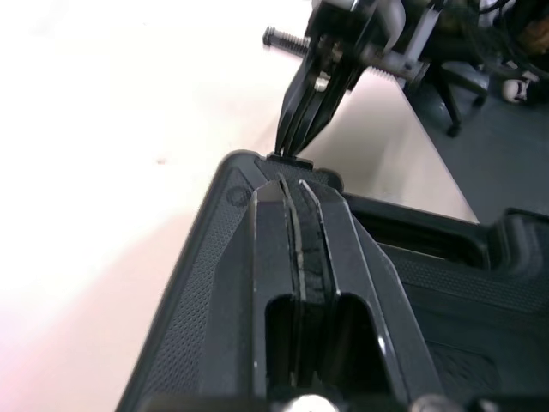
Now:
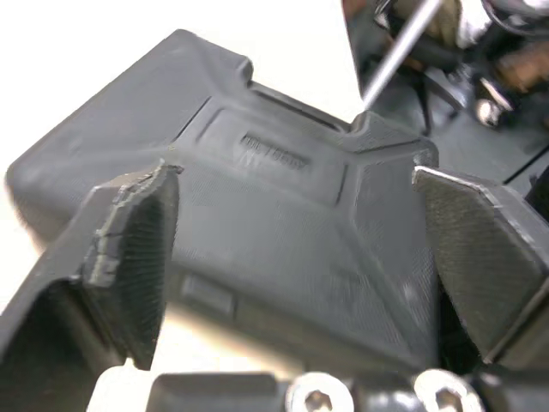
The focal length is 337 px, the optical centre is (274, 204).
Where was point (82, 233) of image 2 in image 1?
on the gripper
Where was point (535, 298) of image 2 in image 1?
on the gripper
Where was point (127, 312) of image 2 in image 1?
on the gripper
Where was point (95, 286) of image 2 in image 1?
on the gripper
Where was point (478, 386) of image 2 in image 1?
on the gripper
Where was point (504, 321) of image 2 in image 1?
on the gripper
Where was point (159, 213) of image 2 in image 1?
on the gripper
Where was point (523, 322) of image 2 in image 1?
on the gripper
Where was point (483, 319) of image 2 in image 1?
on the gripper
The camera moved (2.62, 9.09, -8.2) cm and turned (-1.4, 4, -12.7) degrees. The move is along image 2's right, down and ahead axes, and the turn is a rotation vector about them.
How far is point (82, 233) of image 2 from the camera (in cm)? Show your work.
In image 1: it moves with the camera, so can't triangulate
Depth ≈ 6.2 cm
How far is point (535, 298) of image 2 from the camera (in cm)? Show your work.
In image 1: it moves with the camera, so can't triangulate
Depth ≈ 6.0 cm
